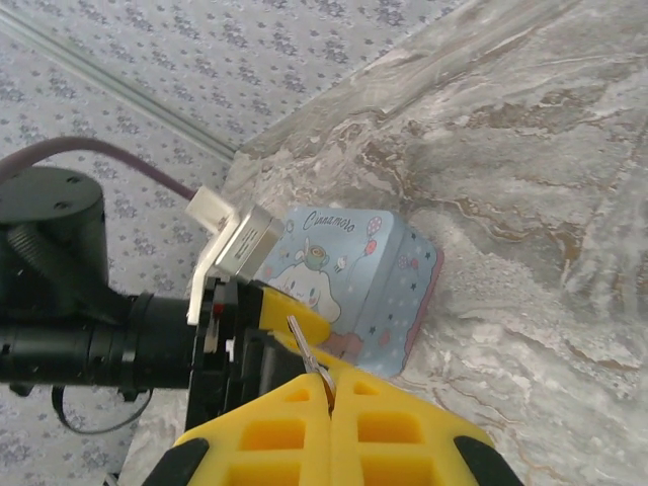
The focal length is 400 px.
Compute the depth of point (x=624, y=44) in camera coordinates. 30.9cm, roughly.
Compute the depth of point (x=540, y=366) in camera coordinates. 26.1cm, roughly.
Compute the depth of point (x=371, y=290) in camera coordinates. 30.2cm, roughly.
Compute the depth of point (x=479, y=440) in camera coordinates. 6.2cm, roughly.
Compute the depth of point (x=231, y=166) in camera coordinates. 91.9cm, roughly.
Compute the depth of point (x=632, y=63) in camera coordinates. 29.7cm, roughly.
